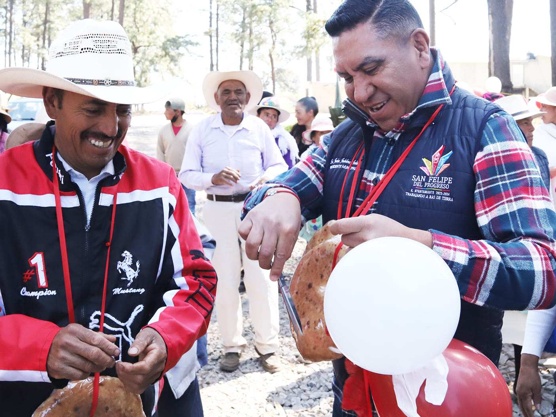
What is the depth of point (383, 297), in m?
1.121
